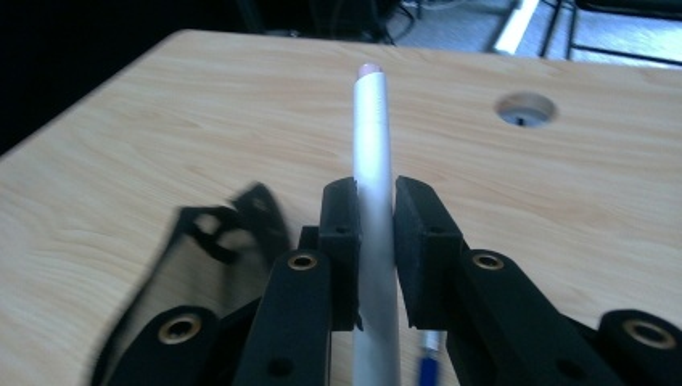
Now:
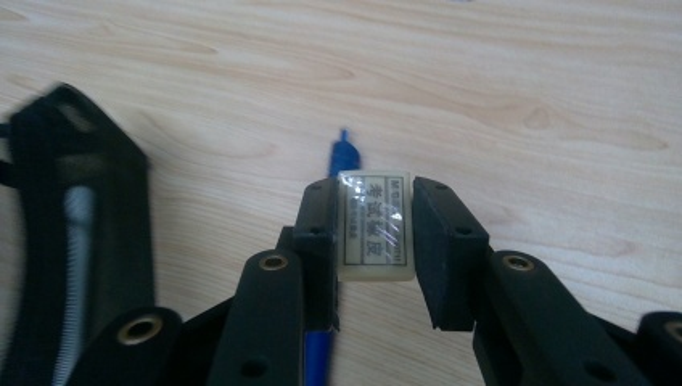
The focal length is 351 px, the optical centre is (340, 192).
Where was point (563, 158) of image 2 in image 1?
[623, 253]
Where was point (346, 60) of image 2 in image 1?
[438, 167]
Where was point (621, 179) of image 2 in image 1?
[677, 273]
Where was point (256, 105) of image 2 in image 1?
hidden
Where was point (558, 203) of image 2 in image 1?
[622, 288]
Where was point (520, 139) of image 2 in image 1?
[584, 235]
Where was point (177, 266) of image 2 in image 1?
hidden
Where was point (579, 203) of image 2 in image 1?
[641, 290]
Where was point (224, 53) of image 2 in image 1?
[343, 157]
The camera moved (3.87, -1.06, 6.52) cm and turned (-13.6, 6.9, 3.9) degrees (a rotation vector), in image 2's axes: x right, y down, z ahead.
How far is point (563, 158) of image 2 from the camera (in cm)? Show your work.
Match in image 1: (623, 253)
Lens distortion: small
With the camera's turn undone = (623, 253) rotated by (13.6, -6.9, -3.9) degrees = (558, 151)
Disparity in y = 151 - 158 = -7 px, too small to triangulate
Estimated depth ≈ 17.2 cm
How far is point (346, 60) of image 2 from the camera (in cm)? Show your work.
Match in image 1: (438, 167)
Lens distortion: small
With the camera's turn undone = (438, 167) rotated by (13.6, -6.9, -3.9) degrees = (392, 76)
Disparity in x = 392 - 346 = 46 px
Pixels from centre = 392 - 340 = 52 px
Depth = (focal length * move right - pixels from centre * move ahead) / disparity = (351 * 3.87 - 52 * 6.52) / 46 = (1358.37 - 339.04) / 46 = 1019.33 / 46 = 22.2 cm
